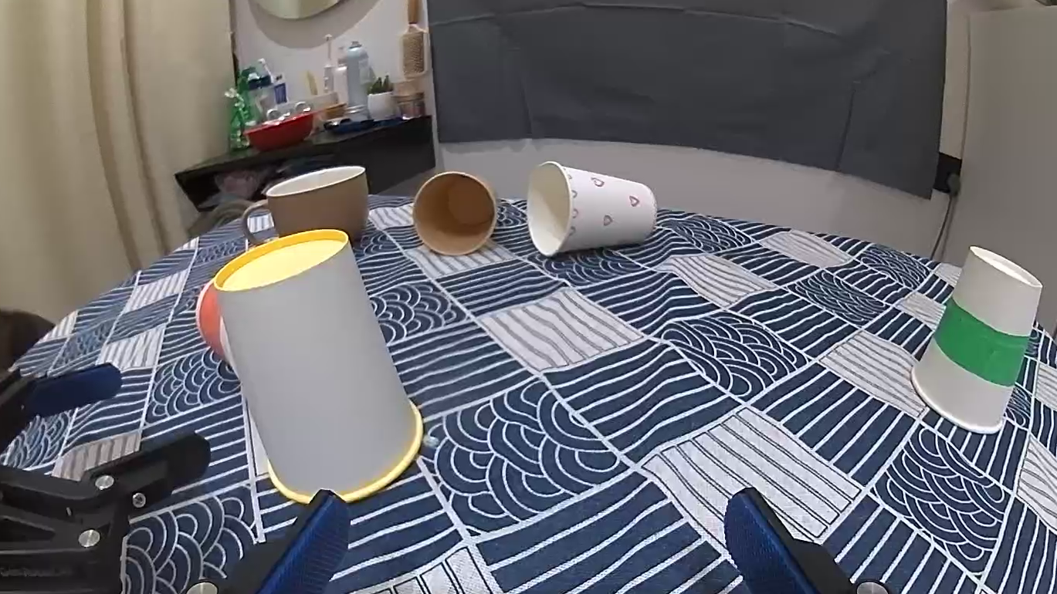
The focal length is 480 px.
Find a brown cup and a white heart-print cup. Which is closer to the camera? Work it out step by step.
Brown cup: pixel (328, 198), depth: about 37.1 cm
White heart-print cup: pixel (577, 209), depth: about 33.2 cm
Compare the depths: 33.2 < 37.1
Closer: white heart-print cup
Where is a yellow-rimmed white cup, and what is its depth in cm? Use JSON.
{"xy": [337, 421], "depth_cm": 16.3}
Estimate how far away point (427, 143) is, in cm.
103.1
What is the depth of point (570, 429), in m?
0.208
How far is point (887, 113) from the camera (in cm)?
66.7
